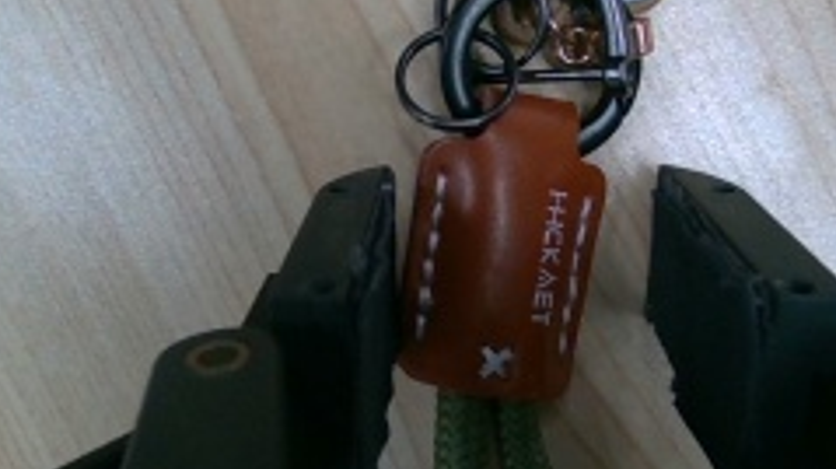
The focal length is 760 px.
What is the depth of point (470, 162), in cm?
9.7
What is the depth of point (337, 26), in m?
0.111
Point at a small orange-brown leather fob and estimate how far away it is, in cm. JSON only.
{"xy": [508, 194], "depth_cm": 9.8}
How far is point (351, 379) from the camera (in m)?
0.068
